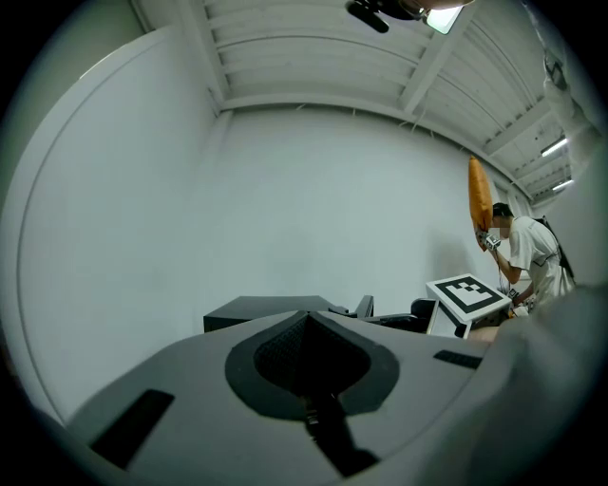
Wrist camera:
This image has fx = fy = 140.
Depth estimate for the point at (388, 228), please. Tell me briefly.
Roughly 97.9cm.
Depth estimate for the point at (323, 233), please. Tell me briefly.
Roughly 94.0cm.
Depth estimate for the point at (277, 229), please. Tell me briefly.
Roughly 92.7cm.
